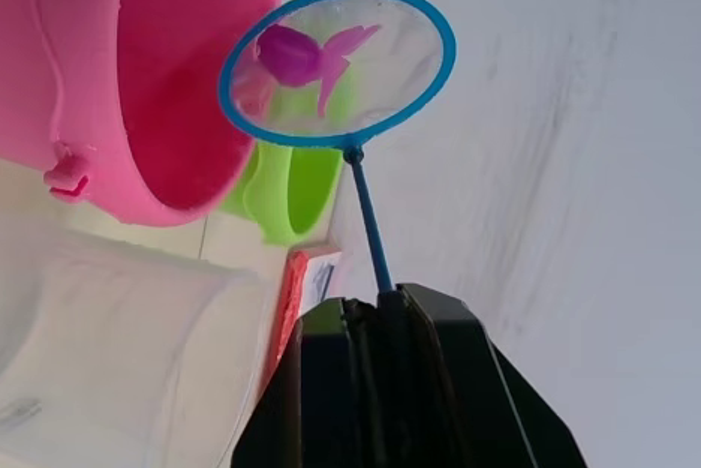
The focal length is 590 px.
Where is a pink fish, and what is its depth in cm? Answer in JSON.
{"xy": [291, 54], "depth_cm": 18.6}
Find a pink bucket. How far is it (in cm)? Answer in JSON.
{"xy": [62, 54], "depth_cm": 13.6}
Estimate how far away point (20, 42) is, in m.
0.14
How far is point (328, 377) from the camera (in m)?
0.07
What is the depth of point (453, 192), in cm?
80.9
